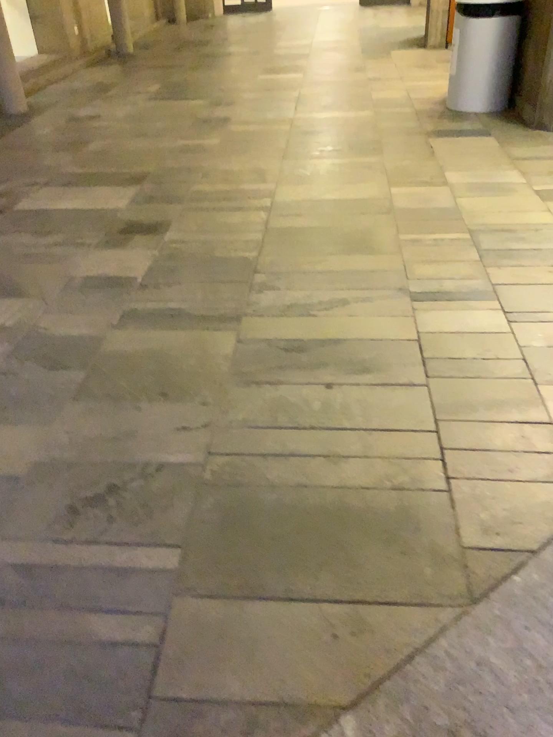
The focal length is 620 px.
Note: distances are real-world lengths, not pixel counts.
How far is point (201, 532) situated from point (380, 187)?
238 cm

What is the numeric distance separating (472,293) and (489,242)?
1.60 ft

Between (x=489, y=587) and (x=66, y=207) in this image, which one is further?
(x=66, y=207)

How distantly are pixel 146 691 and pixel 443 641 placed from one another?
0.55m

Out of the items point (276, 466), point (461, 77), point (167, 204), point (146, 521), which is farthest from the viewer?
point (461, 77)

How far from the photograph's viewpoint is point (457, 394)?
176 centimetres

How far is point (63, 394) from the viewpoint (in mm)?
1847

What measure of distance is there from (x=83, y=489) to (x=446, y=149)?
3.16 metres

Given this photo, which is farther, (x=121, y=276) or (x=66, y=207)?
(x=66, y=207)

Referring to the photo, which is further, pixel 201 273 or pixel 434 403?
pixel 201 273

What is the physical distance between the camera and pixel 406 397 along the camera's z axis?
176 cm

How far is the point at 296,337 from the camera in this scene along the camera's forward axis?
2.05m

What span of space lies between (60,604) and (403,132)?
379 centimetres

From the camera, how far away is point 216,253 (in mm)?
2639

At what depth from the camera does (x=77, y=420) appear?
5.71ft

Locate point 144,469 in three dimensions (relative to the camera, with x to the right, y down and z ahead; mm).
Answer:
(-333, 276, 1564)

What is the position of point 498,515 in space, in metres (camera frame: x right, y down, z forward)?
(0.50, 0.35, 1.38)

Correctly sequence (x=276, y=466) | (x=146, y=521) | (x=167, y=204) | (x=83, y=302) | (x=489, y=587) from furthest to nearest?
1. (x=167, y=204)
2. (x=83, y=302)
3. (x=276, y=466)
4. (x=146, y=521)
5. (x=489, y=587)

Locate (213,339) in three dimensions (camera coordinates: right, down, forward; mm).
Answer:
(-208, -70, 2061)

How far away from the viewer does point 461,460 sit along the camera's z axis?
1535mm

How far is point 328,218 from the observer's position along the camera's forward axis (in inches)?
114

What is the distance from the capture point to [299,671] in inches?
44.0

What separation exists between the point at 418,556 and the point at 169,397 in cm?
84
